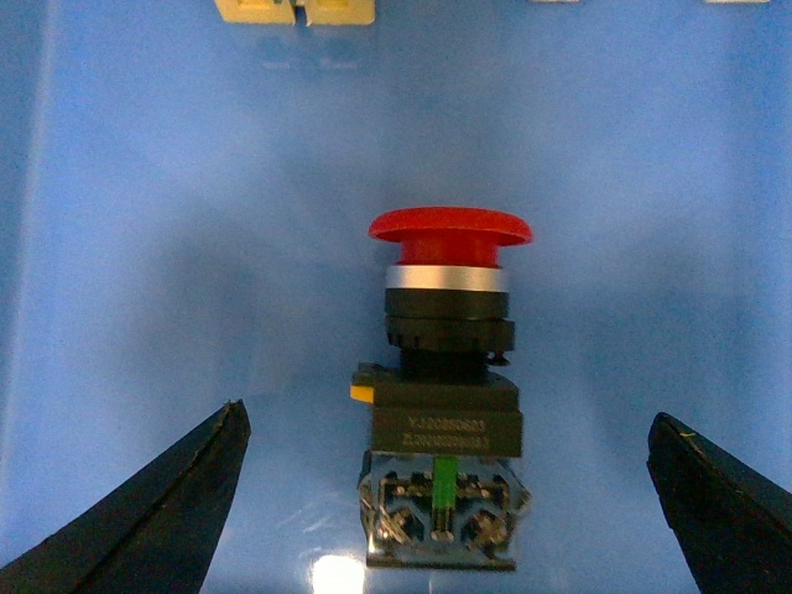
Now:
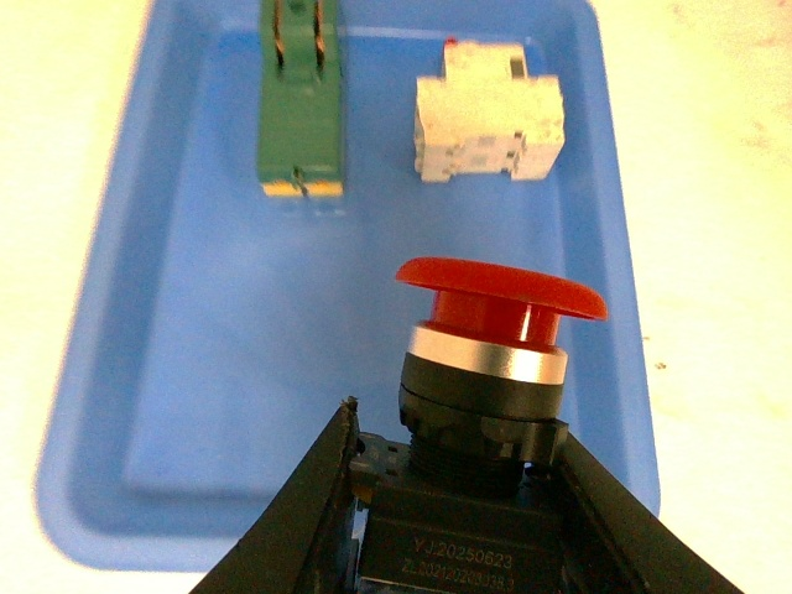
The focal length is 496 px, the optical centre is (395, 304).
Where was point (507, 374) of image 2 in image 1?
moved
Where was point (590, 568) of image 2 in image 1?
on the gripper
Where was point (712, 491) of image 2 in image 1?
out of view
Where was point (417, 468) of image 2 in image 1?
on the gripper
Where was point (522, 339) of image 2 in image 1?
moved
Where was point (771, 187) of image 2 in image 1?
out of view
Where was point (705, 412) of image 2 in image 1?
out of view
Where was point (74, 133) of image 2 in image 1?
out of view
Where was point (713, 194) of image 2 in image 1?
out of view
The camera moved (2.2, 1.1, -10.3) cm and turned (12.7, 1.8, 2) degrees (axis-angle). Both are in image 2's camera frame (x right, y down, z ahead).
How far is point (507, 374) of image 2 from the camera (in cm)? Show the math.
In image 1: it moved, so can't triangulate
Estimated depth ≈ 7.8 cm
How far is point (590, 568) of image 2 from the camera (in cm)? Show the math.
In image 1: it moves with the camera, so can't triangulate
Estimated depth ≈ 7.2 cm
